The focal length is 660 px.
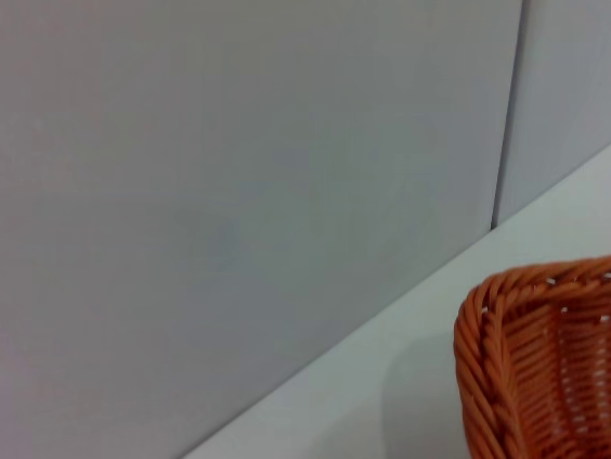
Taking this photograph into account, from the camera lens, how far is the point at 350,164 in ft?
0.86

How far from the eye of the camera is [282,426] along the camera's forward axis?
0.32m

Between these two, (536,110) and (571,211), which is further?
(571,211)

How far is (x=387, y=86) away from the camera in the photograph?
0.810 ft

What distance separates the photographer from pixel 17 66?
15.4 centimetres

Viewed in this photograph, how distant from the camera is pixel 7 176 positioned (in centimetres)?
16.7

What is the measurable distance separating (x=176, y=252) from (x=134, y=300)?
0.072 ft

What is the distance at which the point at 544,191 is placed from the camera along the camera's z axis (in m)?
0.40

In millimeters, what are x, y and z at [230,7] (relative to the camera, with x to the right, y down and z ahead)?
(-21, -61, 182)

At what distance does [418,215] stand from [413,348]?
0.229ft

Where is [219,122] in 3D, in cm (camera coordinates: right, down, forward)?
(-2.7, -3.3, 20.4)

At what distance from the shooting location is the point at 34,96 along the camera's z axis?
6.30 inches

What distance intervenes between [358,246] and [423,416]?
0.09 m

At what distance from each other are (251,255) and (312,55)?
3.23 inches

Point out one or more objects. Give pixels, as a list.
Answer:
- basket (568, 385)

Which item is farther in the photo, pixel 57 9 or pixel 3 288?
pixel 3 288

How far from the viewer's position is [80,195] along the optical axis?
186 mm

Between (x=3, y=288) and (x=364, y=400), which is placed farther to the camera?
(x=364, y=400)
